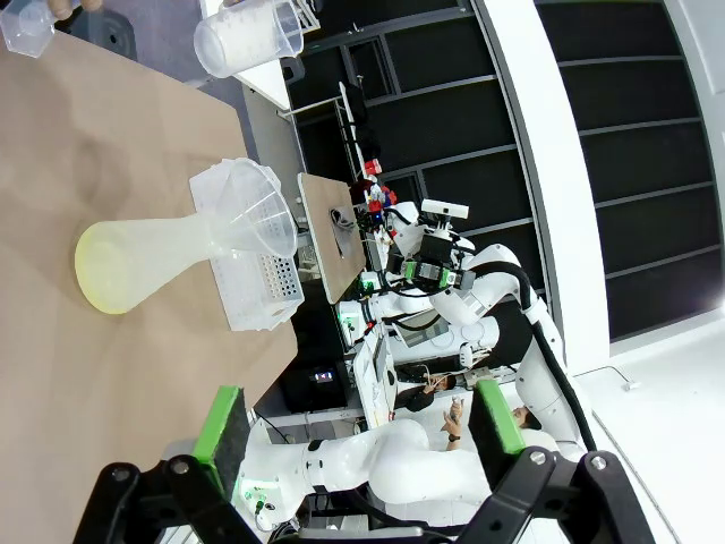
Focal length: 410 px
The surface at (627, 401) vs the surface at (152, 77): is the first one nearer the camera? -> no
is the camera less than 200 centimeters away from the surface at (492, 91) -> no
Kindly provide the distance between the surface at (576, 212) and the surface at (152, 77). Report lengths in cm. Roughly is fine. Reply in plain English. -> The 3D distance between the surface at (576, 212) and the surface at (152, 77) comes to 456 centimeters.
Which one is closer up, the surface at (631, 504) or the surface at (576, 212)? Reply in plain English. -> Checking the surface at (631, 504) against the surface at (576, 212), the one with less depth is the surface at (631, 504).
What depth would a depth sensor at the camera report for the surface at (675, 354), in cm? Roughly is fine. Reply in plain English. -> The surface at (675, 354) appears at a camera distance of 389 centimeters.
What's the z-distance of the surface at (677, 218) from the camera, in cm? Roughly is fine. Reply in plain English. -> The surface at (677, 218) lies at roughly 398 centimeters from the camera.
